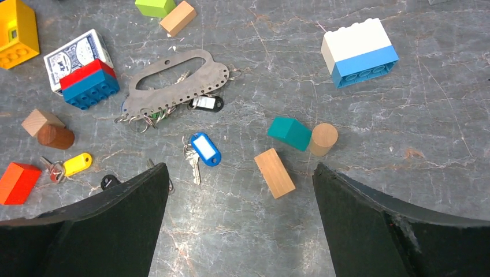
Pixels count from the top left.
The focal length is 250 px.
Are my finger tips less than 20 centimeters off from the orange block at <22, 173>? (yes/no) no
